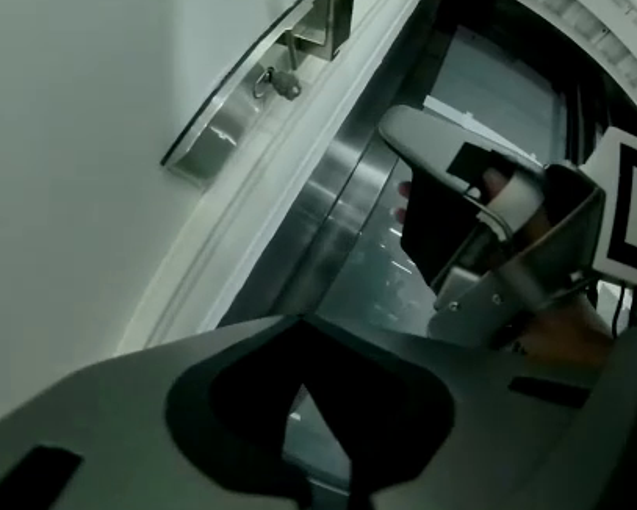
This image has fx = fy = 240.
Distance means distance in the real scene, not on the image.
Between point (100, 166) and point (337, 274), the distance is 603 mm.
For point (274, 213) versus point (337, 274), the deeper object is point (337, 274).
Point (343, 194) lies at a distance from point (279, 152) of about 416 mm.
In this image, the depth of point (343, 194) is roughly 673 mm.
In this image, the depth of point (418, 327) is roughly 675 mm.
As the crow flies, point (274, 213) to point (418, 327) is 556 mm.
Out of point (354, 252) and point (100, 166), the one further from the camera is point (354, 252).
